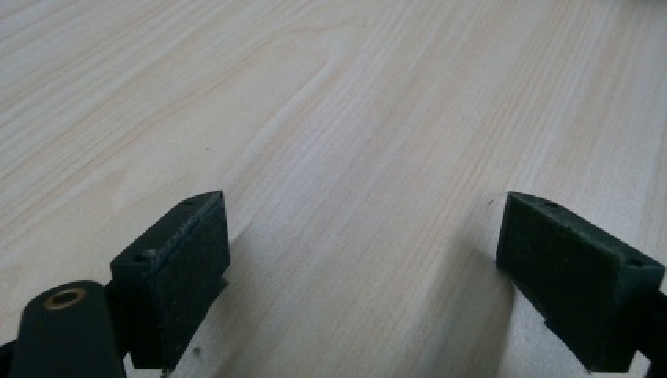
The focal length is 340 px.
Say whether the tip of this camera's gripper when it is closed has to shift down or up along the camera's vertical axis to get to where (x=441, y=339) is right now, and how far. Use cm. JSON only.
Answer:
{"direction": "down", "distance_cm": 3.4}

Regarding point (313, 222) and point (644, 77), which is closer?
point (313, 222)

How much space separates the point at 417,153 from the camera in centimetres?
12.1

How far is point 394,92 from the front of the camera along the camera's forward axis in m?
0.135

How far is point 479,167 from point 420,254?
3.9 cm

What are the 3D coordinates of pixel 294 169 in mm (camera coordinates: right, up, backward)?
(-13, 7, -118)

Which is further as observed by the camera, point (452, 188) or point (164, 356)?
point (452, 188)

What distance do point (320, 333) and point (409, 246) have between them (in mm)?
37

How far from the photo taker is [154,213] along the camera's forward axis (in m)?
0.110

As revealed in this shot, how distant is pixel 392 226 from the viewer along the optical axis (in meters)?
0.108

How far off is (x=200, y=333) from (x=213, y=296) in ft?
0.062

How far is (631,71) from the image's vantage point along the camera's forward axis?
141mm

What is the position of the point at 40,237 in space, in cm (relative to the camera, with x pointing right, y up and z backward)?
(-9.2, -1.5, -10.6)

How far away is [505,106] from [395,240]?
0.238ft

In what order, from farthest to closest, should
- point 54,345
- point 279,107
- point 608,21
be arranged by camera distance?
point 608,21
point 279,107
point 54,345

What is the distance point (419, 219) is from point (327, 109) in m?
0.054

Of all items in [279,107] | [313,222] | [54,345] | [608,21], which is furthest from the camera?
[608,21]

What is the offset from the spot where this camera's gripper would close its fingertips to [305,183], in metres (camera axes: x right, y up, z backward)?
(-0.019, 0.009, -0.002)

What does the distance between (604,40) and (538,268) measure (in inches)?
5.29

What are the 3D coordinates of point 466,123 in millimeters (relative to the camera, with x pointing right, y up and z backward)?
(50, 25, -128)

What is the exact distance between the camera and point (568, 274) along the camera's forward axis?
7.0 centimetres

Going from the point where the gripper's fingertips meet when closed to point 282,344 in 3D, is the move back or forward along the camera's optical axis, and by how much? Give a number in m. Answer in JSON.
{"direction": "back", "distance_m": 0.021}

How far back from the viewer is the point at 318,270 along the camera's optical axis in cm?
10.1

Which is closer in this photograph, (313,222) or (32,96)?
(313,222)

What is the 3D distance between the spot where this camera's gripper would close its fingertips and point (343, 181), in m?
0.012

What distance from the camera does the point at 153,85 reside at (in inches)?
5.34

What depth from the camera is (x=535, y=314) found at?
0.096 m
